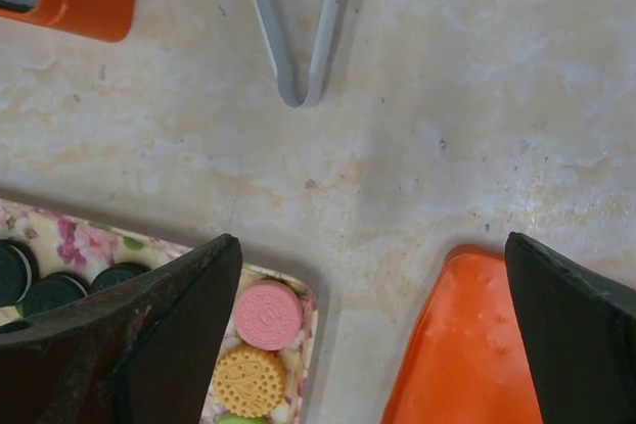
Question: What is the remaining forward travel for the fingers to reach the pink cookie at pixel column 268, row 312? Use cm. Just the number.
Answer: 3.7

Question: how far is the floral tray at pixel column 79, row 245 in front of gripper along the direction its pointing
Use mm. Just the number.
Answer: 78

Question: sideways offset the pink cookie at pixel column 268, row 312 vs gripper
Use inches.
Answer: 2.7 to the left

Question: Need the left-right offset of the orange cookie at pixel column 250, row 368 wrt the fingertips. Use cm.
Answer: 8.2 to the left

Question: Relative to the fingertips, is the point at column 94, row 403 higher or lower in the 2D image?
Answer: Lower

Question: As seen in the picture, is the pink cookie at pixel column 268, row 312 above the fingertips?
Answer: No

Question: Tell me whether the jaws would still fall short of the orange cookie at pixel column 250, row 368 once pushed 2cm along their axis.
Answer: No

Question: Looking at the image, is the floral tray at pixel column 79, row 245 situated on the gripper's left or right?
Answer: left

